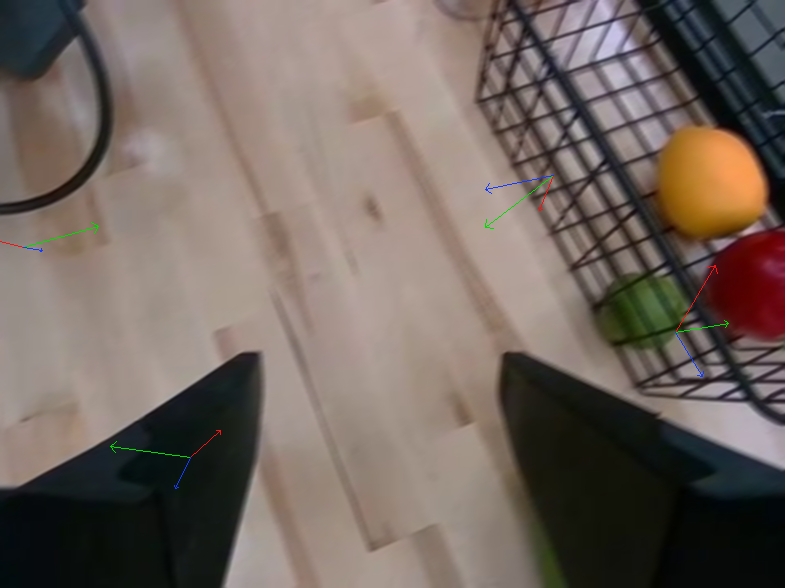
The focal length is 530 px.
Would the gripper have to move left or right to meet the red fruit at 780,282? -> Right.
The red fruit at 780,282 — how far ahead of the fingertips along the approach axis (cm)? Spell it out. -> Nineteen centimetres.
